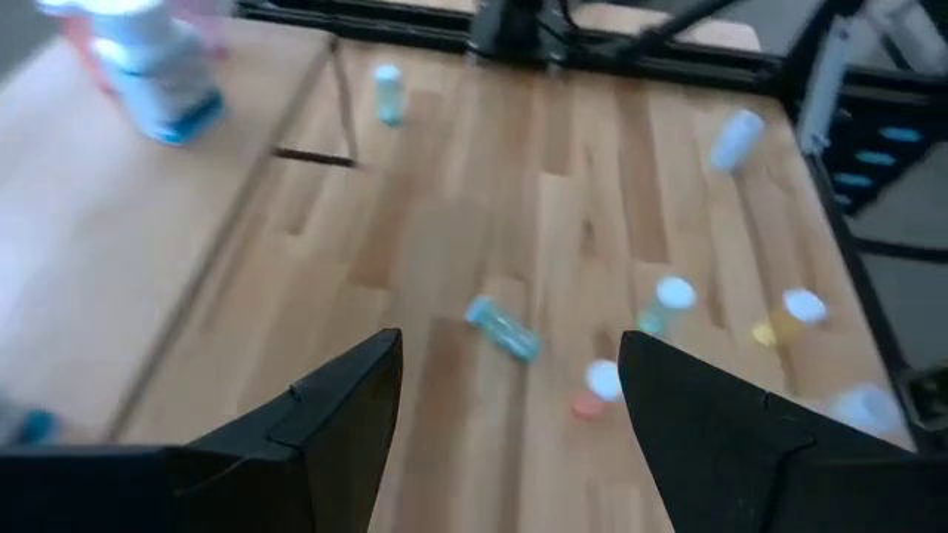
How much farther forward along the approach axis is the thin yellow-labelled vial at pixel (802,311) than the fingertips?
~25.2 cm

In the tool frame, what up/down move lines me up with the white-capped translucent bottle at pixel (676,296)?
9.3 cm down

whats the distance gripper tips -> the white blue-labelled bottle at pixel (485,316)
~29.5 cm

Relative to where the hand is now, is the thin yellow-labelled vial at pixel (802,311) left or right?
right

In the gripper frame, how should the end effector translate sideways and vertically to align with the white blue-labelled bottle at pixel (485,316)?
0.5 cm left and 11.8 cm down

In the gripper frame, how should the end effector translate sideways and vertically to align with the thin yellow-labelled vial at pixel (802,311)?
24.9 cm right and 10.6 cm down

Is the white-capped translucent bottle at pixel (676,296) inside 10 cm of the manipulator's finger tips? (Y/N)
N

